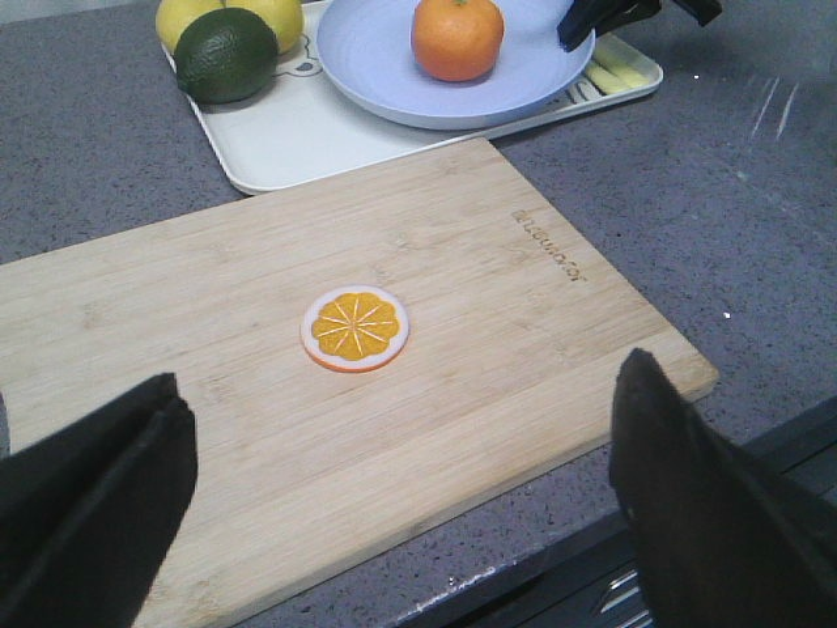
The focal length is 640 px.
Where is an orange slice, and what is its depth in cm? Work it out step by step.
Pixel: (356, 327)
Endpoints: (301, 329), (408, 329)
Apparent span = 408 - 301 = 107 px
Real span ≈ 5.7 cm
Depth = focal length * real span / apparent span = 640 * 5.7 / 107 = 34.1 cm
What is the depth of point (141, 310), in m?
0.347
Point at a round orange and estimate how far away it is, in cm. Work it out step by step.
Pixel: (458, 33)
Endpoints: (411, 40), (501, 40)
Apparent span = 501 - 411 = 90 px
Real span ≈ 7.1 cm
Depth = focal length * real span / apparent span = 640 * 7.1 / 90 = 50.5 cm
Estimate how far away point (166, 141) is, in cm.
48.3
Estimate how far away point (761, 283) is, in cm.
38.7
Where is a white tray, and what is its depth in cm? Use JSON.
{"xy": [289, 136], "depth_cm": 49.0}
